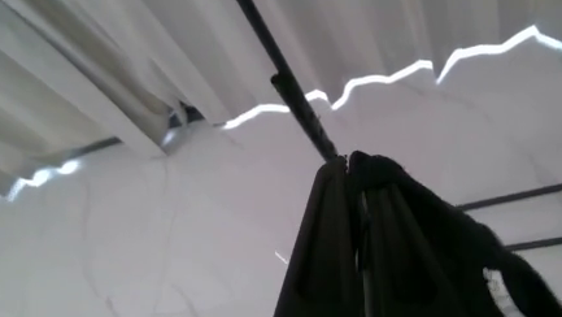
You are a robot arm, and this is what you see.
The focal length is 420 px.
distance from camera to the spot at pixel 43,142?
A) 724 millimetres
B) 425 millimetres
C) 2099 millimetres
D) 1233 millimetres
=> C
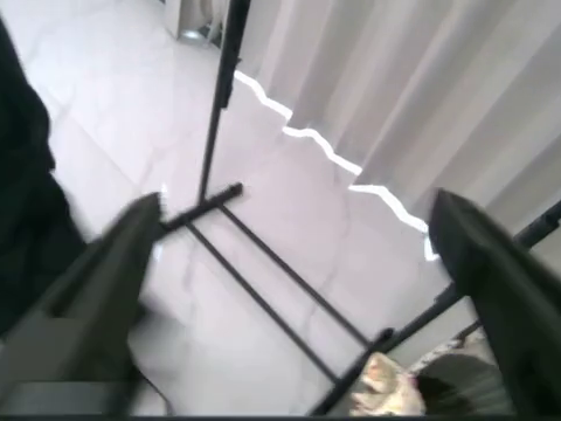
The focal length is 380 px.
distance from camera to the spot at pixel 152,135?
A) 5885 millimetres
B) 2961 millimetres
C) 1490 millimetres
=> C
